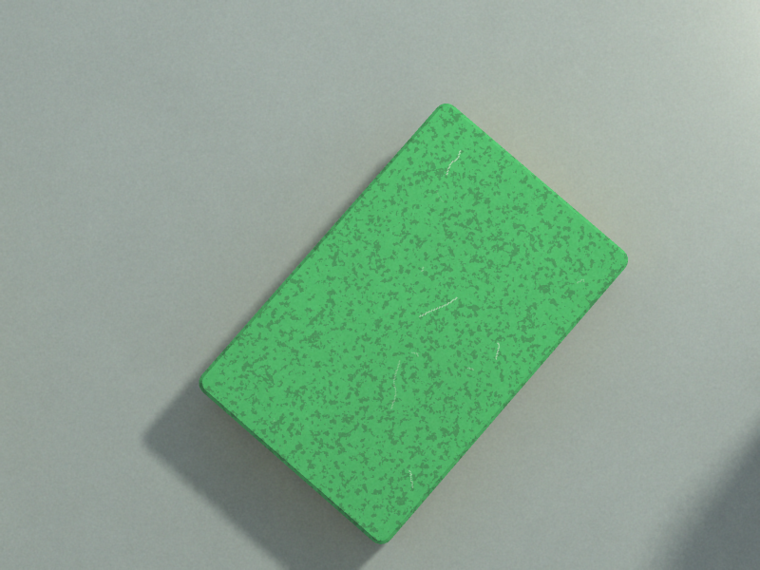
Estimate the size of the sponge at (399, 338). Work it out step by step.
Actual size ≈ 11.0 cm
Edge pixels: (287, 466), (539, 179)
Size in pixels = sqrt((539 - 287)^2 + (466 - 179)^2) = 382 px
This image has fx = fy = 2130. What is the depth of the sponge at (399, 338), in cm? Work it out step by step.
Distance from the camera = focal length * actual size / size in pixels = 2130 * 11.0 / 382 = 61.3 cm
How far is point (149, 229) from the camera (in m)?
0.645
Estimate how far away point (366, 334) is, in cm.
61.1
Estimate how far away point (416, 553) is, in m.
0.634
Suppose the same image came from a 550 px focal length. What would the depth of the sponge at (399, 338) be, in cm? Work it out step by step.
Distance from the camera = focal length * actual size / size in pixels = 550 * 11.0 / 382 = 15.8 cm
